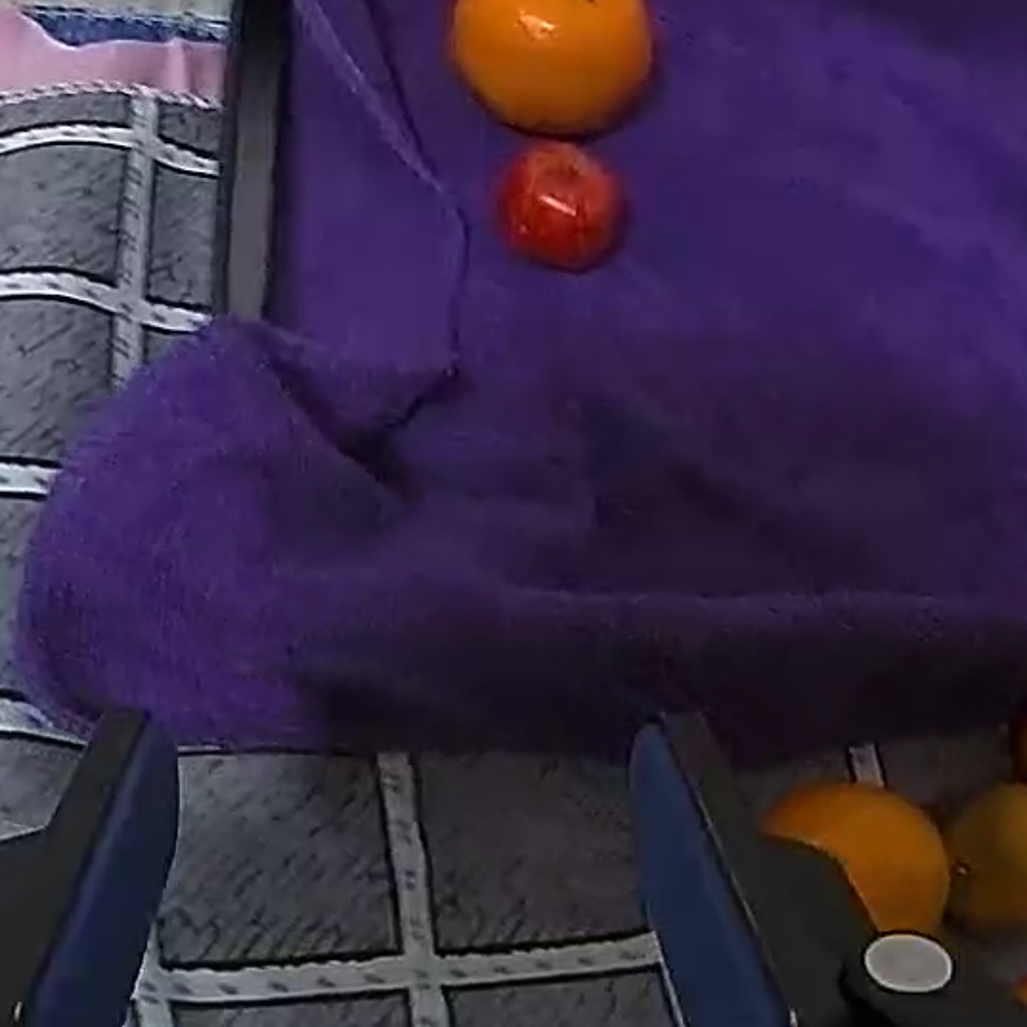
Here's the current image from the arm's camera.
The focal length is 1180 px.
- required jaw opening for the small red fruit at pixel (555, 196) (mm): 25
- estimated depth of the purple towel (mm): 227
